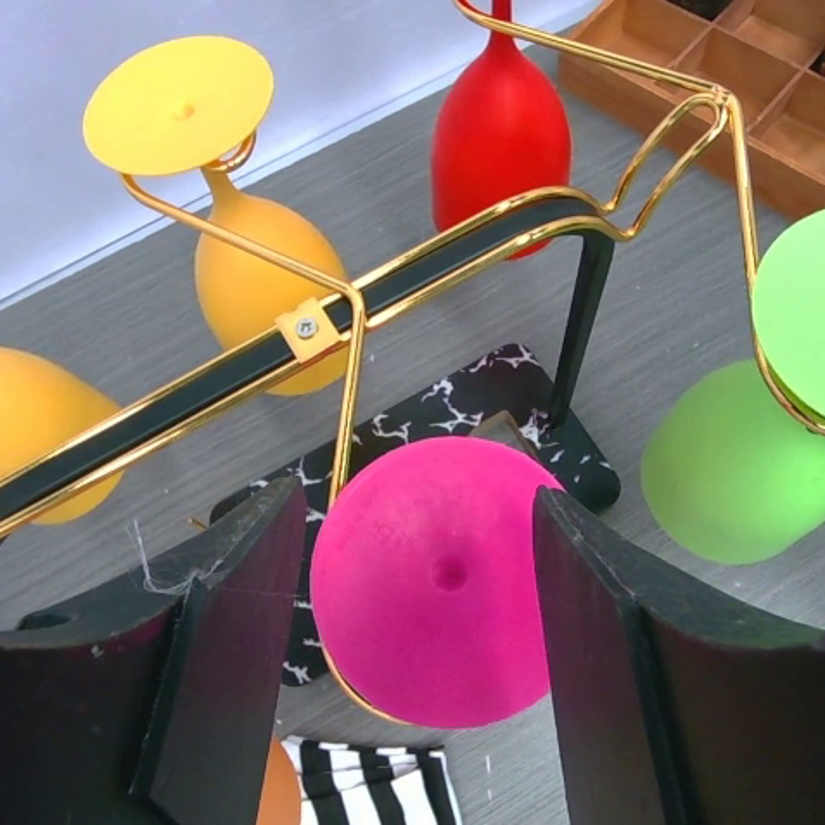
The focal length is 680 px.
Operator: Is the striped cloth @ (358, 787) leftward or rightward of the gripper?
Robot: Left
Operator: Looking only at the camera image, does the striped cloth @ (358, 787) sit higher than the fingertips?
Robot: No
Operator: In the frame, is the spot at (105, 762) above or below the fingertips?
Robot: Below
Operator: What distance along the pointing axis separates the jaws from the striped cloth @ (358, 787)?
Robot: About 0.6 cm
